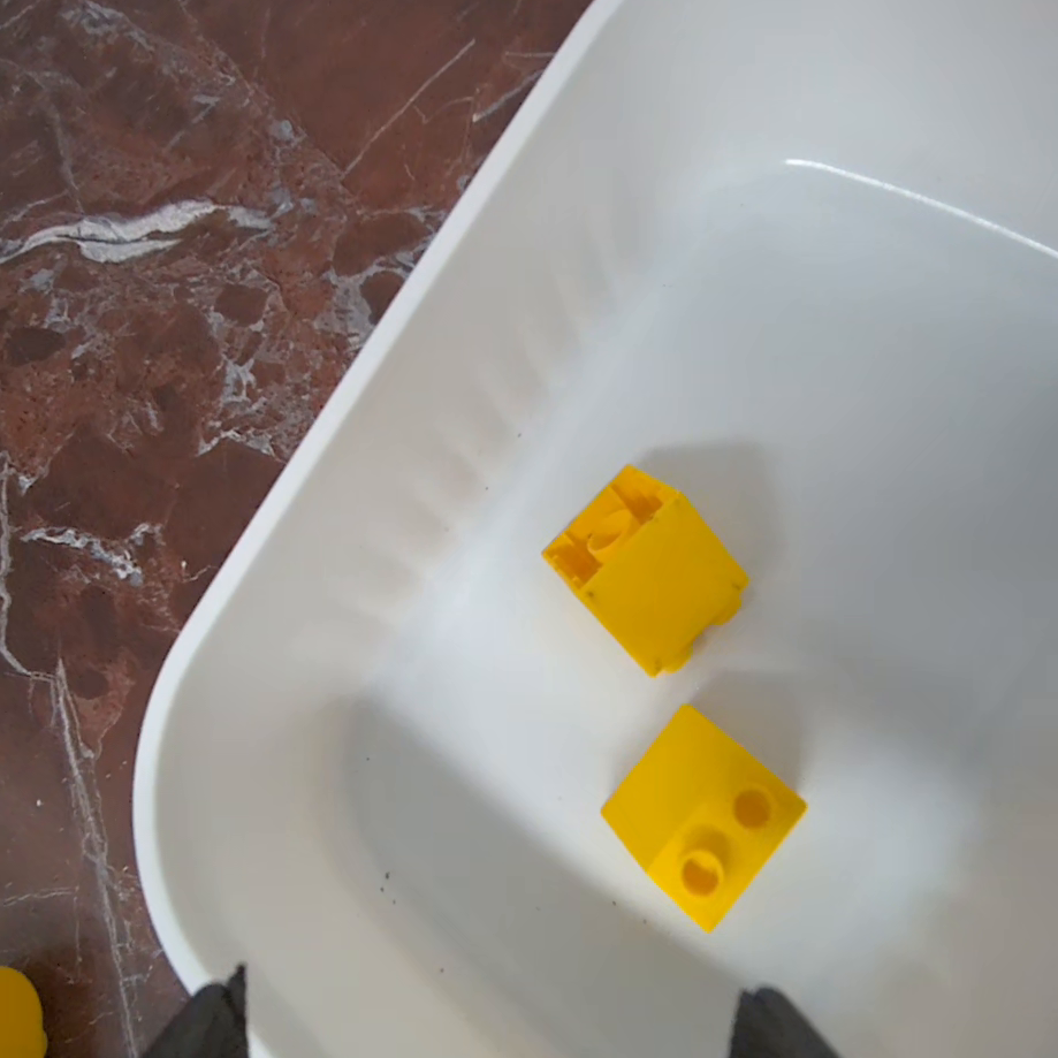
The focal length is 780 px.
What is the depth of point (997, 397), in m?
0.18
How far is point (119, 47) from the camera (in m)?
0.31
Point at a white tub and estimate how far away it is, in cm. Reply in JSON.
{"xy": [1025, 238], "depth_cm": 18.4}
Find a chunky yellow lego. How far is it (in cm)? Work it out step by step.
Pixel: (702, 814)
Opposite edges: (650, 876), (750, 753)
Apparent span = √((750 - 650)² + (876 - 753)²) = 159 px
Real span ≈ 3.1 cm
Depth = focal length · real span / apparent span = 780 · 3.1 / 159 = 15.2 cm
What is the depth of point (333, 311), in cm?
25.2
